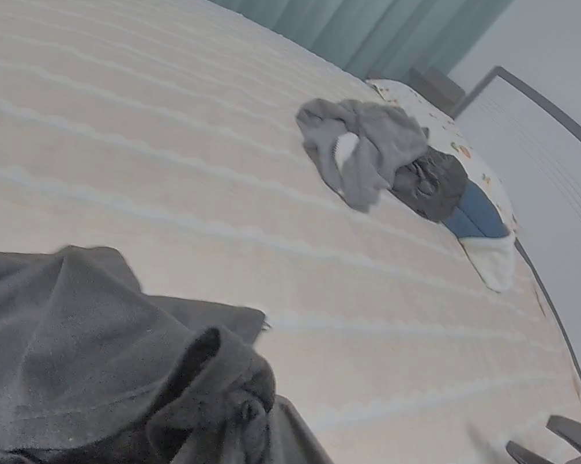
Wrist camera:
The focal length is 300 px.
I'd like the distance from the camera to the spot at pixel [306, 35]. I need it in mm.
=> 1305
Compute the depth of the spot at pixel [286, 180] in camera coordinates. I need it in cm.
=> 35.0
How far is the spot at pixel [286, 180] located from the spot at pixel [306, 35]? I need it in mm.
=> 1306
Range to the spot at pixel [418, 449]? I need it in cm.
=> 21.5
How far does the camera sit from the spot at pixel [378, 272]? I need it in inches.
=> 13.4
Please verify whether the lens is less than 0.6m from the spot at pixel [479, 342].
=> yes
